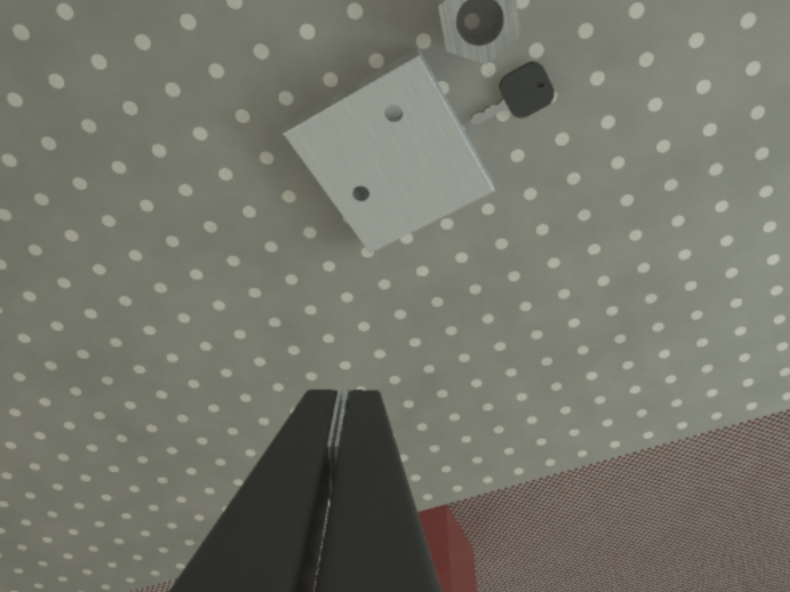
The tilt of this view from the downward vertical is 36°.
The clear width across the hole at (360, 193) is 1.0 cm.
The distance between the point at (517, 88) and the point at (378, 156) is 8.6 cm.
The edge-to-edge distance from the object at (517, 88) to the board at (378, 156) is 0.6 cm.
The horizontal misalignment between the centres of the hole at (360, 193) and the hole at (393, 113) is 5.3 cm.
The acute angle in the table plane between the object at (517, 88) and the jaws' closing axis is 31°.
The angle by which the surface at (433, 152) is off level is 0°.
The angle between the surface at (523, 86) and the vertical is 90°.
